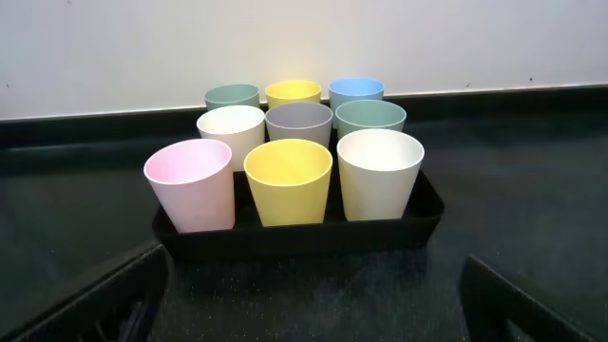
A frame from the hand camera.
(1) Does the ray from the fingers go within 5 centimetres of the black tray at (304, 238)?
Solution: no
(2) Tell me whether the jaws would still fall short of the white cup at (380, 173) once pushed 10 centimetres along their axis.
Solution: yes
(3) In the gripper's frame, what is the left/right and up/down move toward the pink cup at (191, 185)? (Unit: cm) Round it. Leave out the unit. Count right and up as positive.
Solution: [-9, -5]
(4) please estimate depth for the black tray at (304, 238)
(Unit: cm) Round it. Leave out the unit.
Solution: 27
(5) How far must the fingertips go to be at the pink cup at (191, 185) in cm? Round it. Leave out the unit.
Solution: 18
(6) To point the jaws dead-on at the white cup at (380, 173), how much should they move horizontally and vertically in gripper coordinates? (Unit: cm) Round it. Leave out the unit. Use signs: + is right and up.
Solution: [6, -4]
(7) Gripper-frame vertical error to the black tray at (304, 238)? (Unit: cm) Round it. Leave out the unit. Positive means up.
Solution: -10
